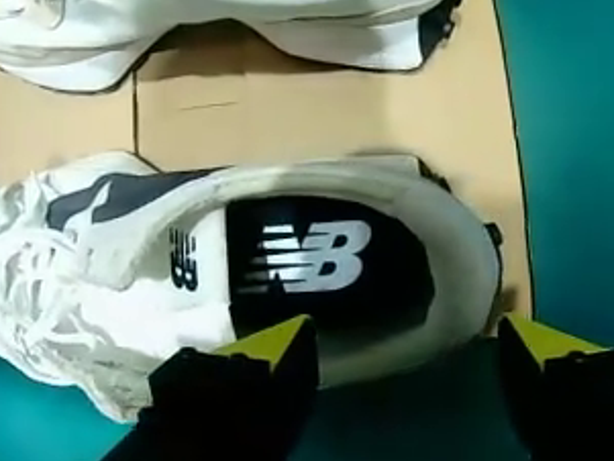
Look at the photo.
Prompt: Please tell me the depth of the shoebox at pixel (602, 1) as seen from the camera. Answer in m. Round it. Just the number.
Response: 0.11

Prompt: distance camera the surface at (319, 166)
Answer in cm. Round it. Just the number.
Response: 14

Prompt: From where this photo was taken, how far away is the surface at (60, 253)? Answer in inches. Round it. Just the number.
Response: 6

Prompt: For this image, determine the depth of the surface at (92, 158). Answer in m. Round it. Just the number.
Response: 0.22

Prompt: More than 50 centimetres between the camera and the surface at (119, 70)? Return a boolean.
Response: False

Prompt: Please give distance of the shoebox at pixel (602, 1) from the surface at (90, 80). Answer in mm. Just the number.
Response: 245

